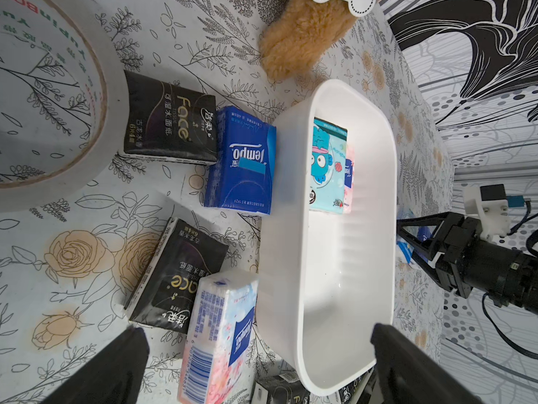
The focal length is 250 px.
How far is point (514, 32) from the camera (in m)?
0.417
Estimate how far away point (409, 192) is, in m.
0.497
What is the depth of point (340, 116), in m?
0.261
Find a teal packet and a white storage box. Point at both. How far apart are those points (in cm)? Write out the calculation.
Teal packet: pixel (328, 167), depth ≈ 20.6 cm
White storage box: pixel (283, 242), depth ≈ 19.7 cm
Gap in the image plane ≈ 7.0 cm
Depth gap = 20.6 - 19.7 = 0.9 cm
Straight-line distance = sqrt(gap in the image plane^2 + depth gap^2) = sqrt(7.0^2 + 0.9^2) = 7.1 cm
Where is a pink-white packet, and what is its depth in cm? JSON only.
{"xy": [222, 336], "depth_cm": 15.3}
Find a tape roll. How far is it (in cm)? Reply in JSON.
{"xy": [4, 91], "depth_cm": 12.8}
